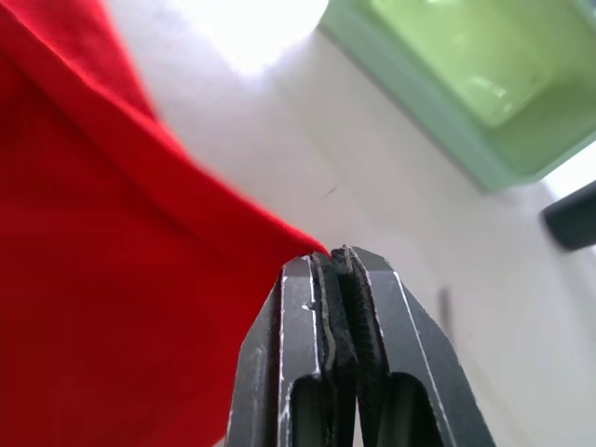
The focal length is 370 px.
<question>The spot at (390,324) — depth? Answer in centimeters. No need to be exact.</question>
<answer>6</answer>
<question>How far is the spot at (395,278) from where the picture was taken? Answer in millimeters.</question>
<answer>73</answer>
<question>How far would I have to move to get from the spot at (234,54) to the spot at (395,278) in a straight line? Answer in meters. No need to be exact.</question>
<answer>0.23</answer>
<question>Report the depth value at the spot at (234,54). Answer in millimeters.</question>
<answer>251</answer>
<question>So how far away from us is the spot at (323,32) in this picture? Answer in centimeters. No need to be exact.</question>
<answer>32</answer>
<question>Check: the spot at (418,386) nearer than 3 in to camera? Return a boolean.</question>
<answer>True</answer>
